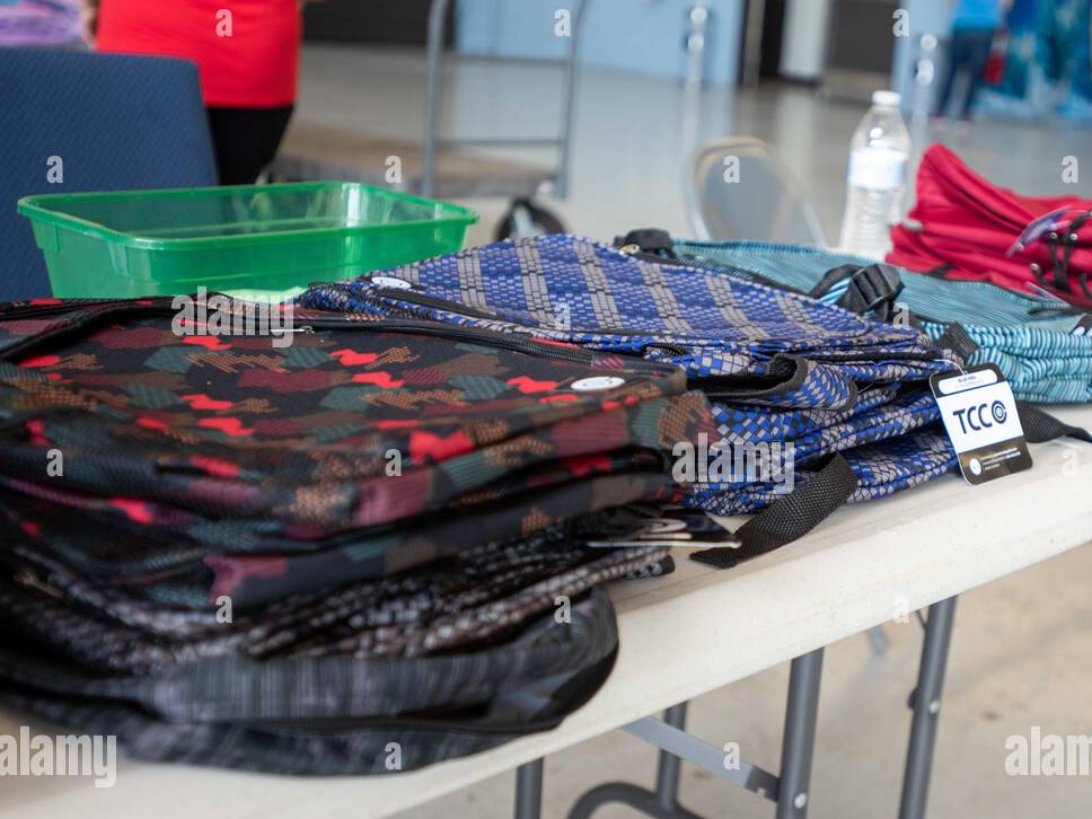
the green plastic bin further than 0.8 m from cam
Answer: Yes
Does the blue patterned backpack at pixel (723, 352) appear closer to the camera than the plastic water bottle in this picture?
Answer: Yes
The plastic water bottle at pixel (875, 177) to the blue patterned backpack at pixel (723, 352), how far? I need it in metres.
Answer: 0.83 m
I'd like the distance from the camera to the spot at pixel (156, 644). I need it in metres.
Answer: 1.24 m
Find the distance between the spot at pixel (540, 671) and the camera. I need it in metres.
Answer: 1.28 m
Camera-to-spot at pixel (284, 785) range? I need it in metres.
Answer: 1.24 m
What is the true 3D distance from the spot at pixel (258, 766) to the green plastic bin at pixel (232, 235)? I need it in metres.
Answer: 0.67 m
